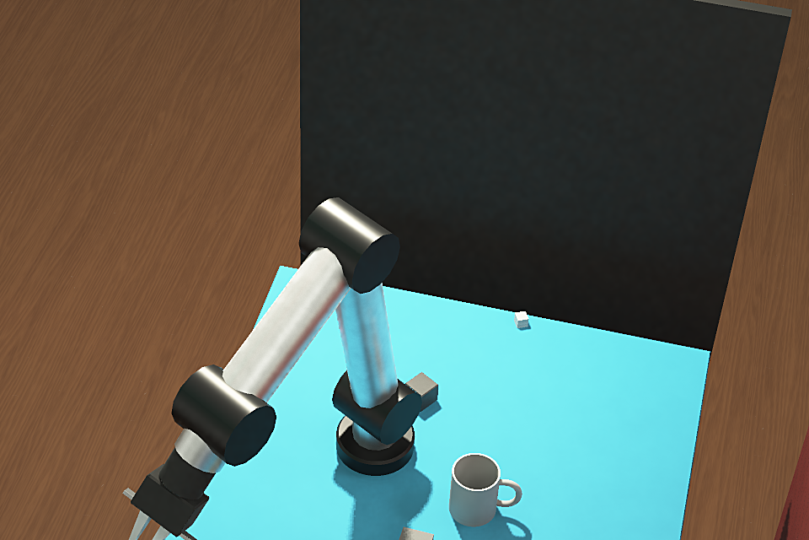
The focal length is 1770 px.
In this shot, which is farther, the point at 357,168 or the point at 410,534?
the point at 357,168

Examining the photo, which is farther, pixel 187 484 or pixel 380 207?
pixel 380 207

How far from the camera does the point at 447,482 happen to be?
2.789m

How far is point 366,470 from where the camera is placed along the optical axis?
9.119 ft

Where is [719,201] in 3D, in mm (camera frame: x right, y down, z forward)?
(533, -116, 3002)

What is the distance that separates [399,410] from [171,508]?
0.464m

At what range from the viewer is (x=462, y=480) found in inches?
108.45

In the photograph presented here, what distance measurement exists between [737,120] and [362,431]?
2.594 ft

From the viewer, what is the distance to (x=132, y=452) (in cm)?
391.1

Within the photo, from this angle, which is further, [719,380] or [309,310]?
[719,380]

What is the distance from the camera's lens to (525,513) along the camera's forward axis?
275.1 cm

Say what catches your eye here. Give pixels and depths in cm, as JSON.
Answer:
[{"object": "block", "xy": [521, 319], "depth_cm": 302.4}]

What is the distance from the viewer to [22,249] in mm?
4354

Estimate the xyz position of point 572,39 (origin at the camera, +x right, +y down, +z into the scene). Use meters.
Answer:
(0.270, -0.370, 2.847)

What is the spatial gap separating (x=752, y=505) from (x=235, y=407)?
187.2 centimetres

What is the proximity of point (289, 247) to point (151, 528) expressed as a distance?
2.985 feet

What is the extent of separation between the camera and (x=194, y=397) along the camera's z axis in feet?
7.669

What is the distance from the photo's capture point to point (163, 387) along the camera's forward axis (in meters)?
4.050
